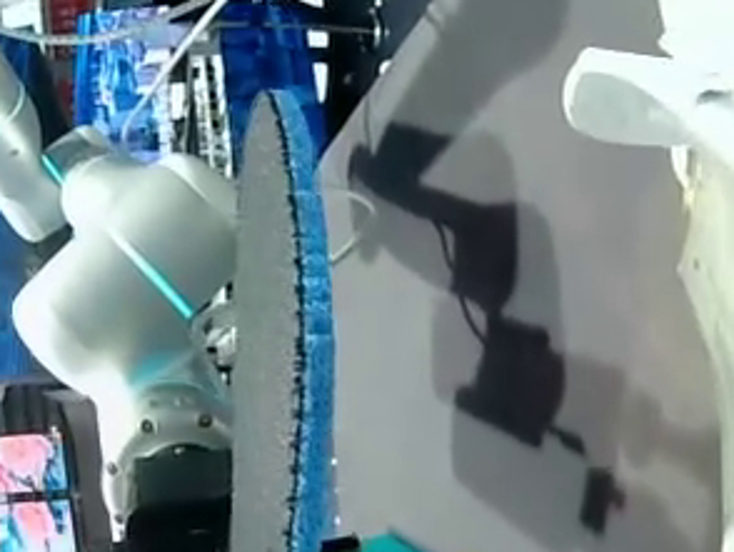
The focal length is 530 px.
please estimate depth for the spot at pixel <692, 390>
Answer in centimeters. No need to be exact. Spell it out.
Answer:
twenty-seven centimetres
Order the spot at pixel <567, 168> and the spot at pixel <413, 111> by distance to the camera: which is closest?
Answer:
the spot at pixel <567, 168>
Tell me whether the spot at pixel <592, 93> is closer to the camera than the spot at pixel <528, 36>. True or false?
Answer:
true
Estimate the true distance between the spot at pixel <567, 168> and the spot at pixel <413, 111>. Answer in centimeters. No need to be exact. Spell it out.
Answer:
twenty-six centimetres
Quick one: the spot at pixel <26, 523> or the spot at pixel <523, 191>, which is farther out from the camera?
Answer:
the spot at pixel <26, 523>
